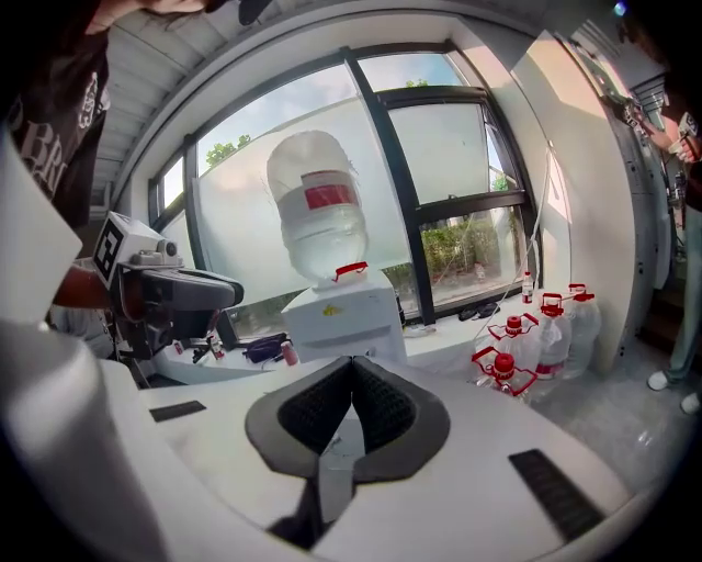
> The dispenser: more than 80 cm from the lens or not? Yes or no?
No.
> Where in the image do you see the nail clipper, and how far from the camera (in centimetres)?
Can't see any nail clipper.
